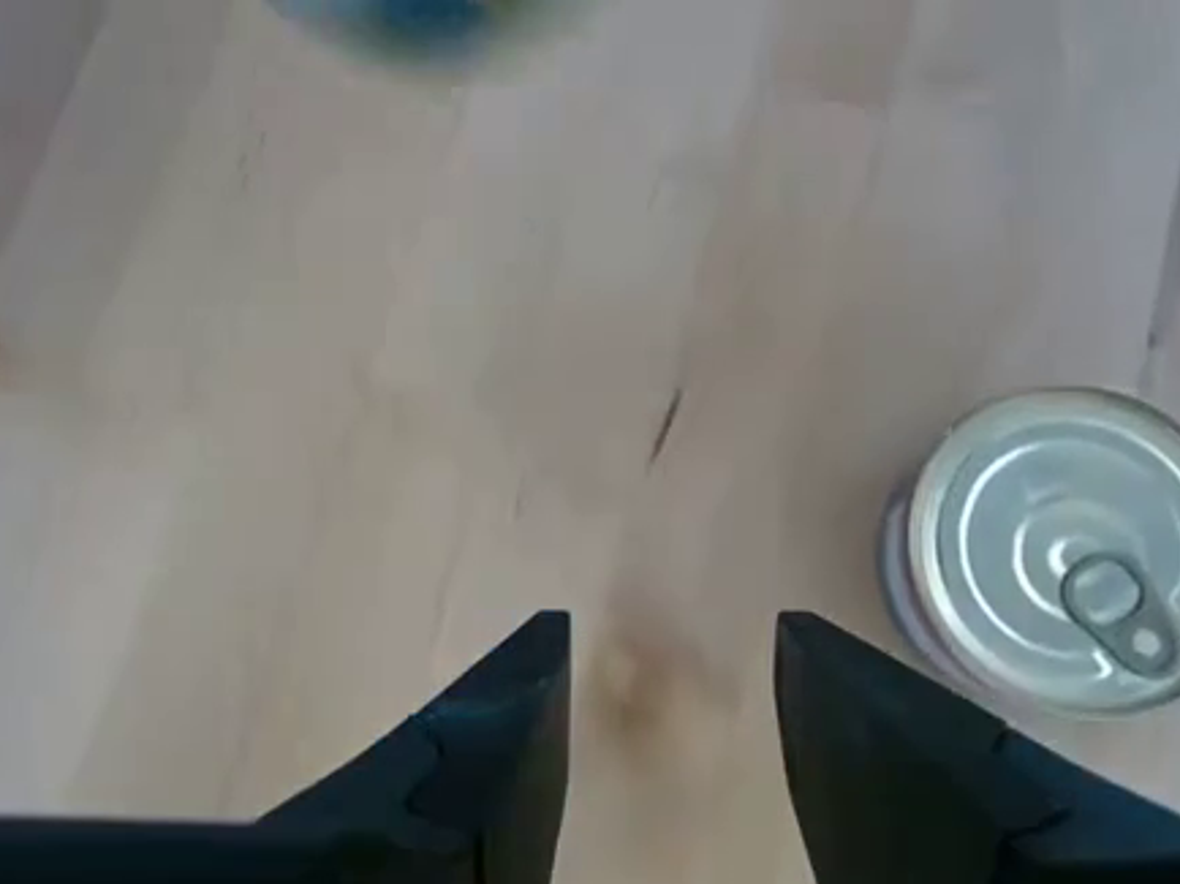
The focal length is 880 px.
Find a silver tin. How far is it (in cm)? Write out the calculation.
Position in the image: (1064, 534)
Opposite edges: (1027, 700), (1118, 396)
Apparent span = sqrt((1118 - 1027)^2 + (700 - 396)^2) = 317 px
Actual span: about 8.3 cm
Distance = focal length * actual span / apparent span = 880 * 8.3 / 317 = 23.0 cm
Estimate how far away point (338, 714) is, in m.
0.27
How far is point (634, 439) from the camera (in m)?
0.28
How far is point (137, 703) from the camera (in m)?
0.27
